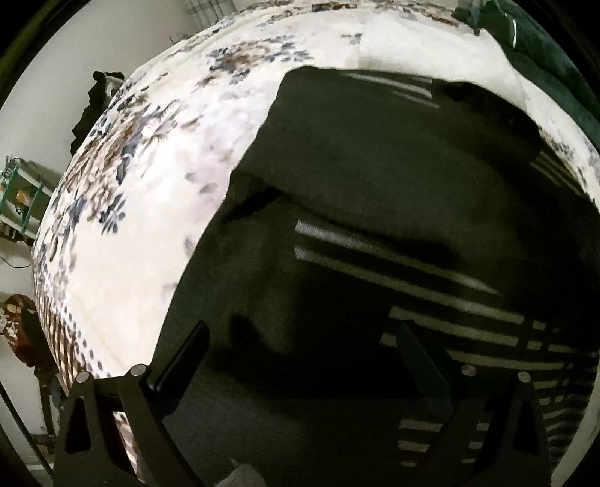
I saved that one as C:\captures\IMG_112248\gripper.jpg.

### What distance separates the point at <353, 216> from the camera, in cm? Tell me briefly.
Close to 14.8 centimeters.

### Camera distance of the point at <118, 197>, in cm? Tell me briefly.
Its depth is about 20.6 centimeters.

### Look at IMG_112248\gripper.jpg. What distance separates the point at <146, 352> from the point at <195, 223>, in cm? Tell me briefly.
Close to 11.7 centimeters.

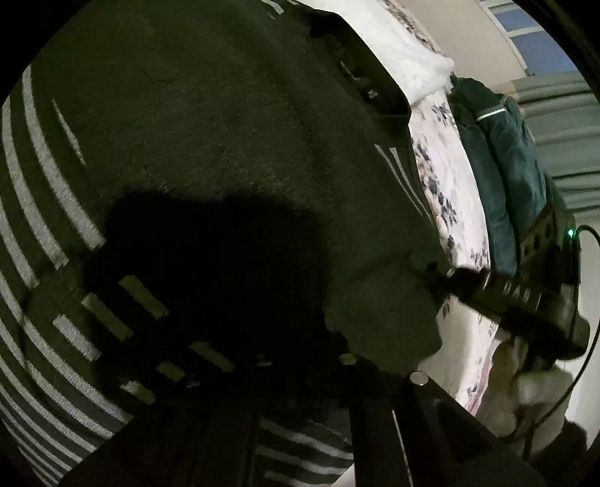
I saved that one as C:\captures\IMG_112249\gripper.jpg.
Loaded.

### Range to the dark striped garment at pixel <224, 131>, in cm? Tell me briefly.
It's about 12.0 centimeters away.

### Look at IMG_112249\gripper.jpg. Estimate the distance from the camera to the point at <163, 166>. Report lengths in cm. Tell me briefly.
I'd say 10.2 centimeters.

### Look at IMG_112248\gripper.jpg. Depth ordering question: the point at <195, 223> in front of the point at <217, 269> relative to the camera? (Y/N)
N

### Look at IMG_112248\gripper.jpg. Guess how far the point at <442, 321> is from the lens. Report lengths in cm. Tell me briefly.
That's 12.3 centimeters.

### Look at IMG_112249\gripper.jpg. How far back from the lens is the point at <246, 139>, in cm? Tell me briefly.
About 12.6 centimeters.

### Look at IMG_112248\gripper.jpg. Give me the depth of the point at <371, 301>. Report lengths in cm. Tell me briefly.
Maybe 13.4 centimeters.

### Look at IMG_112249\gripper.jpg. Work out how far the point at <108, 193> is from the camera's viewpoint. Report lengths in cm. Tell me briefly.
I'd say 8.8 centimeters.

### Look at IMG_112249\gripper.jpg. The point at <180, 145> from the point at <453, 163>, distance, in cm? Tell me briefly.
About 37.0 centimeters, straight-line.

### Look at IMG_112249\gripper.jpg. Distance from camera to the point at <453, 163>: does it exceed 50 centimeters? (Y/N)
N

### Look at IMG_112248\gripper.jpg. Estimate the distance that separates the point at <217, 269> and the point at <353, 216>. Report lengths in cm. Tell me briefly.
It comes to 9.9 centimeters.

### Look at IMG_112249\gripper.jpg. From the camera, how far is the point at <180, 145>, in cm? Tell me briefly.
Approximately 10.5 centimeters.

